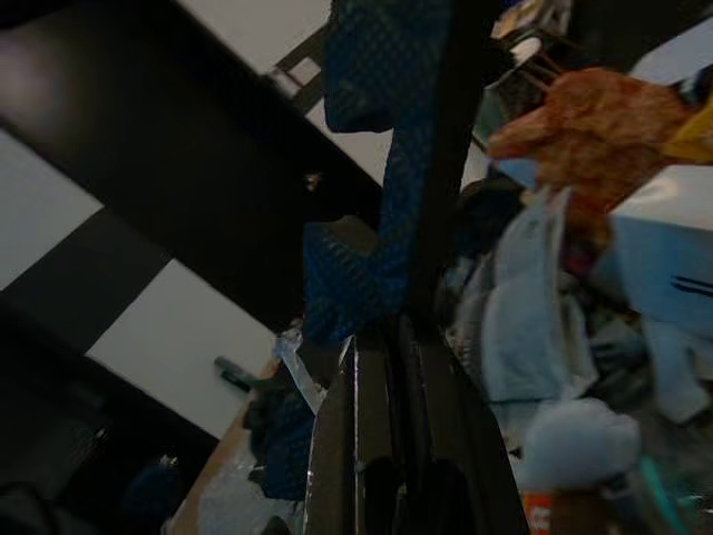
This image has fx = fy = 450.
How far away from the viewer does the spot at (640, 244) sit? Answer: The depth of the spot at (640, 244) is 208 mm.
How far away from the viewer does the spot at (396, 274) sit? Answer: The depth of the spot at (396, 274) is 93 mm.
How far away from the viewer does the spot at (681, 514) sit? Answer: The depth of the spot at (681, 514) is 174 mm.
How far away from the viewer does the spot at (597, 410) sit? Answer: The depth of the spot at (597, 410) is 214 mm.
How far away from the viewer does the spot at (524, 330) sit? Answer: The depth of the spot at (524, 330) is 278 mm.
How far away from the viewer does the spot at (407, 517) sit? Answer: The depth of the spot at (407, 517) is 64 mm.
